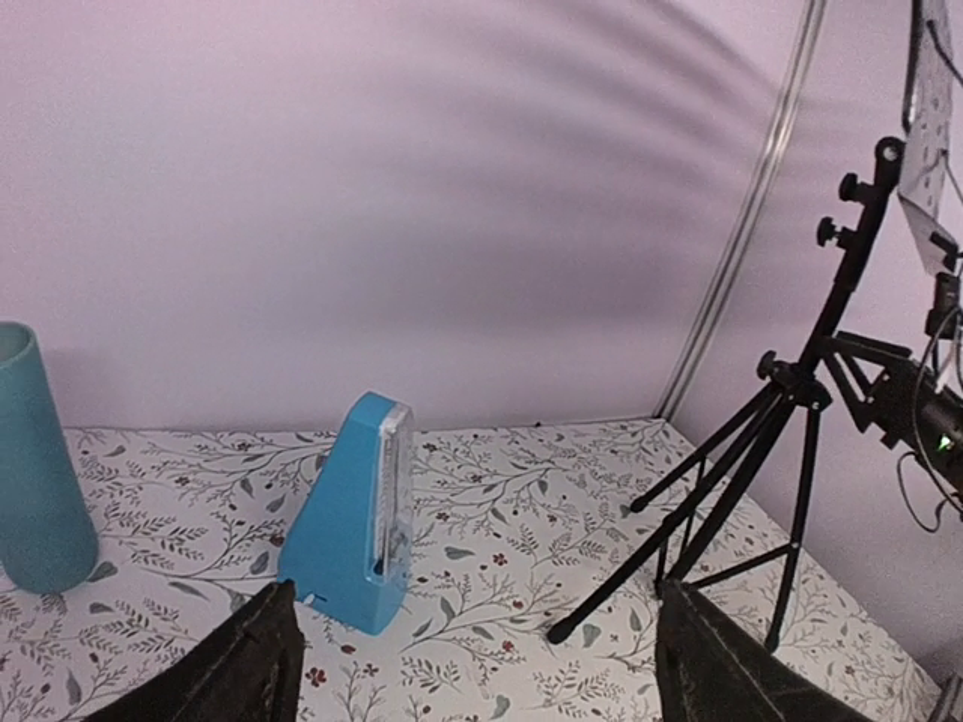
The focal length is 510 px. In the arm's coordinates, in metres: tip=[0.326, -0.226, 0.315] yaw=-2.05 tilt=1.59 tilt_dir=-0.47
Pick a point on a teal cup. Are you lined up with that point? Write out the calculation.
Teal cup: pixel (38, 459)
Spot straight below the gripper: below the image
Error right in the image: about -0.267 m
Error up in the image: about 0.143 m
Image right, in the arm's axes = (cos(yaw), sin(yaw)) = (cos(-2.05), sin(-2.05)) = (-0.461, -0.887)
Image up, in the arm's axes = (-sin(yaw), cos(yaw)) = (0.887, -0.461)
Move = error right * image right + error up * image up = -0.267 * (-0.461, -0.887) + 0.143 * (0.887, -0.461) = (0.250, 0.171) m
New position = tip + move = (0.326, -0.226) + (0.250, 0.171) = (0.576, -0.055) m
Distance to move = sqrt(0.250^2 + 0.171^2) = 0.303 m
Lined up (within 0.02 m)? 0.303 >= 0.02, so no
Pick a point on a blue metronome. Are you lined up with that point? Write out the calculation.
Blue metronome: pixel (349, 519)
Spot straight below the gripper: below the image
Error right in the image: about -0.041 m
Error up in the image: about 0.215 m
Image right, in the arm's axes = (cos(yaw), sin(yaw)) = (cos(-2.05), sin(-2.05)) = (-0.461, -0.887)
Image up, in the arm's axes = (-sin(yaw), cos(yaw)) = (0.887, -0.461)
Move = error right * image right + error up * image up = -0.041 * (-0.461, -0.887) + 0.215 * (0.887, -0.461) = (0.210, -0.063) m
New position = tip + move = (0.326, -0.226) + (0.210, -0.063) = (0.536, -0.289) m
Distance to move = sqrt(0.210^2 + (-0.063)^2) = 0.219 m
Lined up (within 0.02 m)? 0.219 >= 0.02, so no
